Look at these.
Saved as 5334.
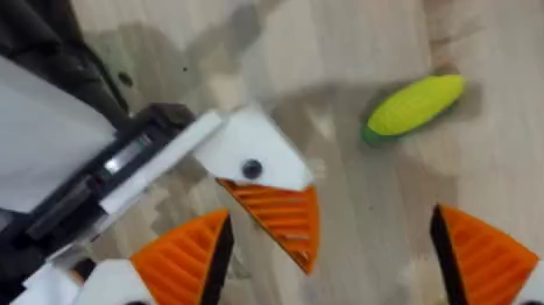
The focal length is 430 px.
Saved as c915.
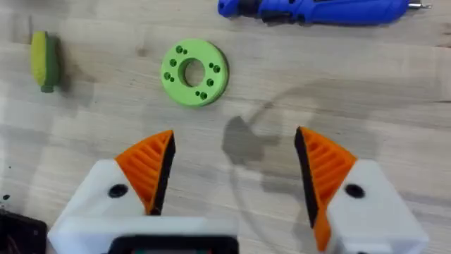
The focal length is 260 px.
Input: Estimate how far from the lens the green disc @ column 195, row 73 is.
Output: 35.2cm
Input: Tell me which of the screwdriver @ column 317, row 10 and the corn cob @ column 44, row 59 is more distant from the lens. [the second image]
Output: the corn cob
